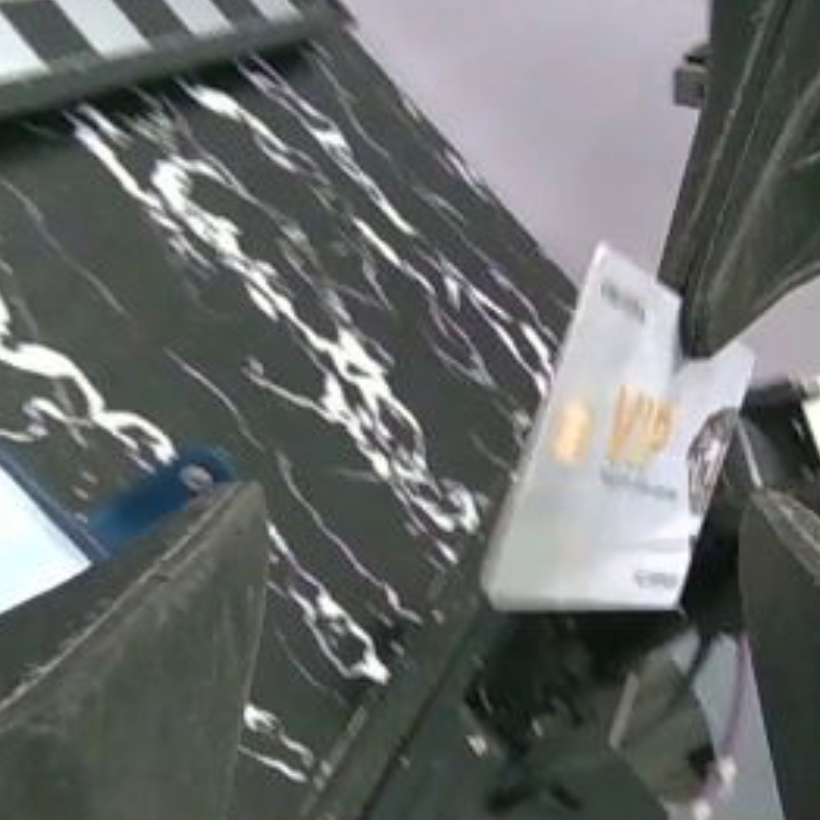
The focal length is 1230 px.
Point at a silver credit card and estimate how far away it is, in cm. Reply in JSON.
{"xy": [618, 439], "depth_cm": 19.5}
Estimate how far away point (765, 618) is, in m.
0.13
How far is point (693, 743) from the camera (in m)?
0.60
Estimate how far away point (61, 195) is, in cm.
49.2
